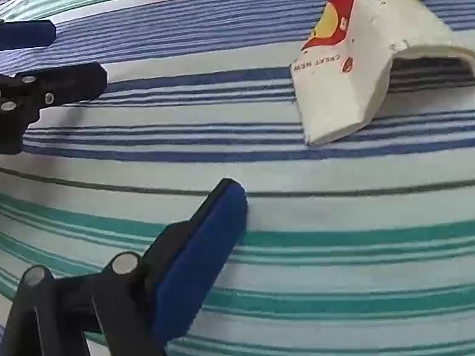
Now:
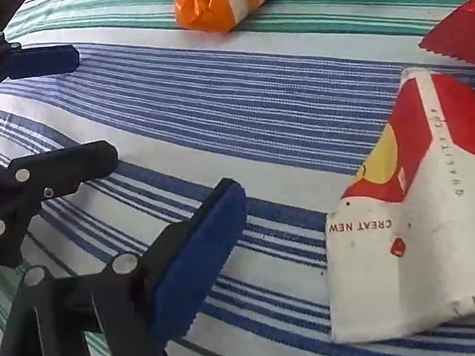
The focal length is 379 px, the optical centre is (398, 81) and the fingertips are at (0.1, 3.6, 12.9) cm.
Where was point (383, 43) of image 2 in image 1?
out of view
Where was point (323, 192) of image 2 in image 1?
[286, 55]
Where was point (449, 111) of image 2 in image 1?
out of view
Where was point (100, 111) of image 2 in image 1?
[84, 59]
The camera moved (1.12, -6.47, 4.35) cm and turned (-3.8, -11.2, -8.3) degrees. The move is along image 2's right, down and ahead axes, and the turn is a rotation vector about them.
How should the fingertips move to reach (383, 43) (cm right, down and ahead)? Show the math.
Same point in image 1: out of view, so can't triangulate
Depth ≈ 16.4 cm
Right of the camera = (x - centre x) × depth / focal length = (383 - 398) × 16.4 / 379 = -0.6 cm
Down from the camera = (y - centre y) × depth / focal length = (43 - 81) × 16.4 / 379 = -1.6 cm
From the fingertips = (right, down, depth) - fingertips = (-0.6, -1.6, 16.4) - (0.1, 3.6, 12.9) = (-0.7, -5.2, 3.5) cm
Between the fingers? no
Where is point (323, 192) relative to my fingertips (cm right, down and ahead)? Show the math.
Same point in image 1: (286, 55)
Lens distortion: small
Corrected for the turn = (286, 55) rotated by (3.8, 11.2, 8.3) degrees = (369, 21)
Shift in y = 21 - 192 = -171 px
Pixels from centre = 21 - 81 = -60 px
Depth = (focal length × move down - pixels from centre × move ahead) / shift = (379 × (-6.47) - (-60) × 4.35) / (-171) = (-2452.13 - (-261)) / (-171) = -2191.13 / (-171) = 12.8 cm
Right of the camera ≈ -2.7 cm
Down from the camera ≈ 3.9 cm
From the fingertips = (right, down, depth) - fingertips = (-2.7, 3.9, 12.8) - (0.1, 3.6, 12.9) = (-2.8, 0.3, -0.1) cm
Between the fingers? maybe
